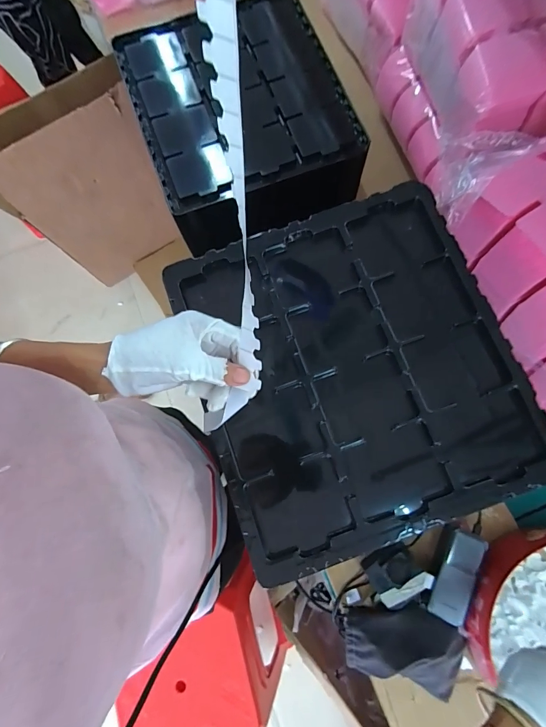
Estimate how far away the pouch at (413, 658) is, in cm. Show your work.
Edges: (344, 623), (461, 663)
Actual span ≈ 18.2 cm
Span in the image = sqrt((461 - 344)^2 + (663 - 623)^2) = 124 px
Focal length ≈ 350 px
Distance = focal length * actual span / span in the image = 350 * 18.2 / 124 = 51.4 cm
